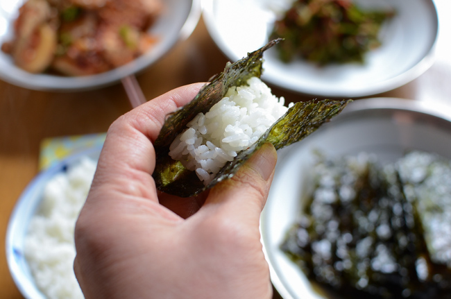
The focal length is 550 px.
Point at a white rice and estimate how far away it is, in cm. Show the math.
Position in the image: (227, 128)
Opposite edges: (182, 163), (270, 94)
Span in the image = sqrt((270 - 182)^2 + (163 - 94)^2) = 112 px
True span: about 4.4 cm
Distance from the camera = focal length * true span / span in the image = 550 * 4.4 / 112 = 21.6 cm
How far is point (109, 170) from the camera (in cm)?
19.2
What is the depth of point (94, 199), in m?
0.19
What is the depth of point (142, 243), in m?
0.18
